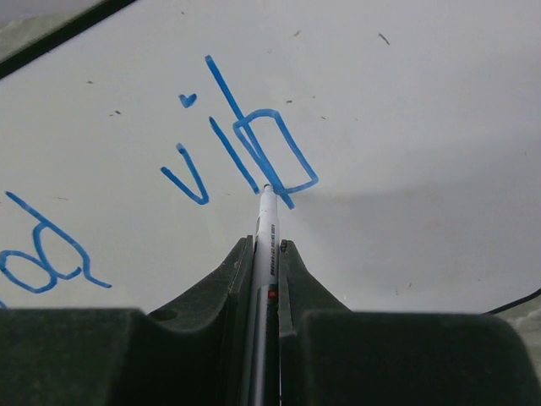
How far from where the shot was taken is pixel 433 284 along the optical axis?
0.240 meters

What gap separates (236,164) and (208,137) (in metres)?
0.019

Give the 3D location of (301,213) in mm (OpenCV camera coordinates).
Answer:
(16, 6, 194)

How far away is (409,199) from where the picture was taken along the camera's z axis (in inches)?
7.77

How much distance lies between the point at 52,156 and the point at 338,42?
0.136 metres

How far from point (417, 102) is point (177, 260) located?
151 mm

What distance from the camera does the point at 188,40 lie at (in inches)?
5.77

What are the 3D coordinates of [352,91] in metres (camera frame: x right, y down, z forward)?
(0.038, -0.051, 0.168)

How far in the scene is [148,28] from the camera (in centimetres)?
14.2

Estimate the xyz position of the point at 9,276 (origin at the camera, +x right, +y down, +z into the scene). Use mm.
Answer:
(-142, 40, 203)

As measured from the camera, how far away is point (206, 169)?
0.180 m

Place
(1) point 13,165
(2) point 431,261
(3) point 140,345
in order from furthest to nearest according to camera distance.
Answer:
(2) point 431,261
(1) point 13,165
(3) point 140,345

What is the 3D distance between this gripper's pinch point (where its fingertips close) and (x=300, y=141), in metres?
0.054

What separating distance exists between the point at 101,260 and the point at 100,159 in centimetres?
6.2

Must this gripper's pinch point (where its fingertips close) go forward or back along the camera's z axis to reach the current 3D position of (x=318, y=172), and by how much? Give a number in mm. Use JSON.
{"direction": "forward", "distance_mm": 32}

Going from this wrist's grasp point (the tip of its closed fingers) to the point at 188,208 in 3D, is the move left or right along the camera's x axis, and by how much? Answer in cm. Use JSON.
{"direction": "left", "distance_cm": 4.1}

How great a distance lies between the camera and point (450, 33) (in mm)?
156

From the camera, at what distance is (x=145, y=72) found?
15.2 centimetres

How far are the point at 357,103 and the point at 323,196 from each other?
0.161ft

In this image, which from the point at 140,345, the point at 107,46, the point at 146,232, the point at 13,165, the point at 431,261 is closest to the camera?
the point at 140,345

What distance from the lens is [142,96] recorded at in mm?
158

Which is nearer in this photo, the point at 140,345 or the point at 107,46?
the point at 140,345

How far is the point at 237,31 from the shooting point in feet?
0.482

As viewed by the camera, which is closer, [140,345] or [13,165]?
[140,345]

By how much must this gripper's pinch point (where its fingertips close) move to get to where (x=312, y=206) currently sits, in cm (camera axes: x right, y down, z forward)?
(2.3, -1.6, 4.3)

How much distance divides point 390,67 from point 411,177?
2.26 inches

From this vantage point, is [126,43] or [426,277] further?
[426,277]
